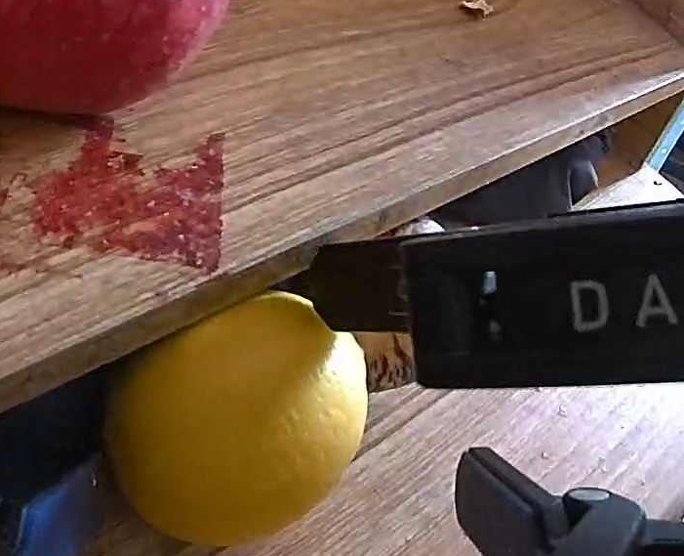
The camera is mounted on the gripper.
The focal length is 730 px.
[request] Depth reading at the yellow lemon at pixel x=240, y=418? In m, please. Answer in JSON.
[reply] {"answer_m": 0.135}
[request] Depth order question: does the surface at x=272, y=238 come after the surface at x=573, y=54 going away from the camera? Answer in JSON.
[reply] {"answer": false}
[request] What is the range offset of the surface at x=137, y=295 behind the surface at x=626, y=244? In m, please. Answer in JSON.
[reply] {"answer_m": 0.043}
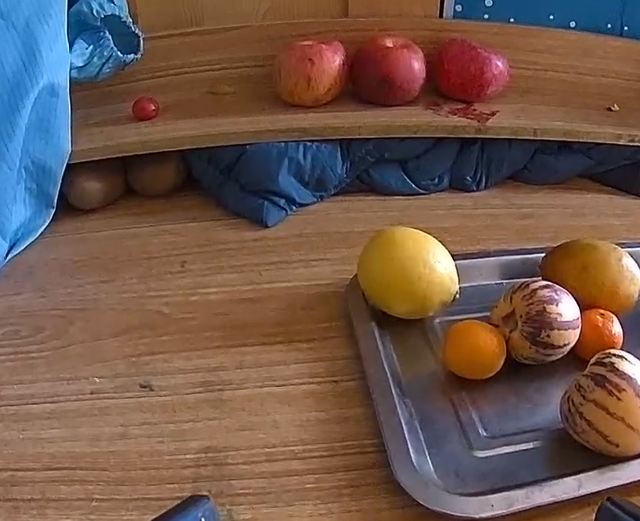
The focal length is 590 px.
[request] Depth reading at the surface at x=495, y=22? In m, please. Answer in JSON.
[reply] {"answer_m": 0.543}
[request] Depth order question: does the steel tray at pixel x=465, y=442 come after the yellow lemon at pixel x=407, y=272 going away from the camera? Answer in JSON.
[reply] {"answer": false}
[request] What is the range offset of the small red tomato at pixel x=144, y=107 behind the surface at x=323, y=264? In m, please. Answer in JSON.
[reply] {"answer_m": 0.080}
